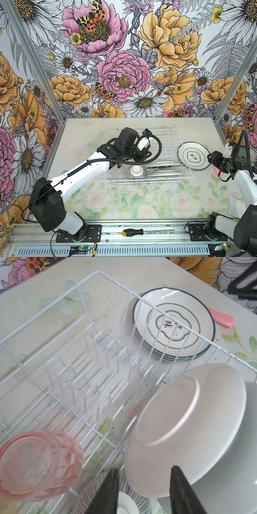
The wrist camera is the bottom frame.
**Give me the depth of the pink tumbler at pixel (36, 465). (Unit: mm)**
Looks like 188mm.

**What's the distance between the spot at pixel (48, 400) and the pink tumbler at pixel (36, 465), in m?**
Around 0.161m.

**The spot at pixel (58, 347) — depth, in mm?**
378mm from the camera.

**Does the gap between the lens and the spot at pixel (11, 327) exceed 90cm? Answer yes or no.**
No.

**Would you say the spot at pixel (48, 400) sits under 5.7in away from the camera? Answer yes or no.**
No.

